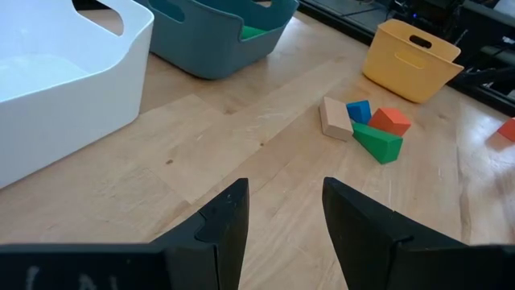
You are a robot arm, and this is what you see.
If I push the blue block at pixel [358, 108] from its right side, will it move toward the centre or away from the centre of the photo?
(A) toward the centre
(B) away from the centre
A
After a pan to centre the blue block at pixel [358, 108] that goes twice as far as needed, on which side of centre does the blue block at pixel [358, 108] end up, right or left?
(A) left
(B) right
A
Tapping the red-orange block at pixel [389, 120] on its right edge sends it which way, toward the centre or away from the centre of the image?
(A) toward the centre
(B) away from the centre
A
